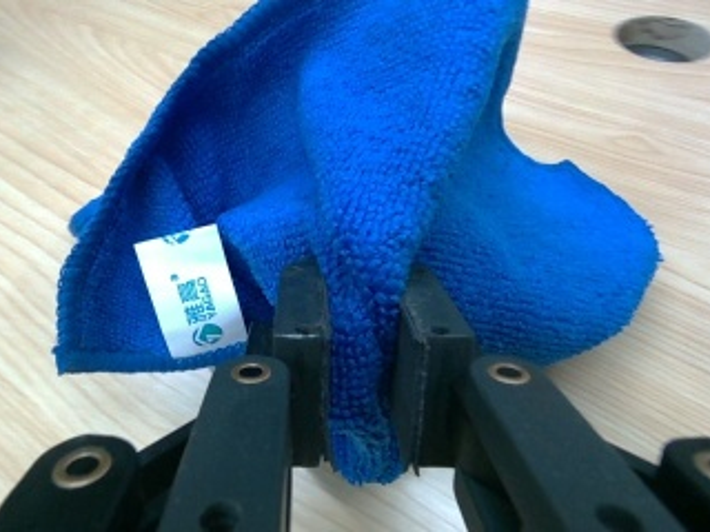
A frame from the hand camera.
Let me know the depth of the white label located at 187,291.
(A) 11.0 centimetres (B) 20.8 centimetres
(A)
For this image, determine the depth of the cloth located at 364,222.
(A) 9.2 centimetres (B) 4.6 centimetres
(A)
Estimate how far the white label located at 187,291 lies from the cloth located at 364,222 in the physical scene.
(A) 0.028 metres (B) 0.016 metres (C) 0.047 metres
(C)
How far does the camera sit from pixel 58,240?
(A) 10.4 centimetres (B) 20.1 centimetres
(B)
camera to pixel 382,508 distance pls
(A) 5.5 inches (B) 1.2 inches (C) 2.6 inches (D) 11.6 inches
(A)
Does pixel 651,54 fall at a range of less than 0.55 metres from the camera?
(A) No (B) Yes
(B)
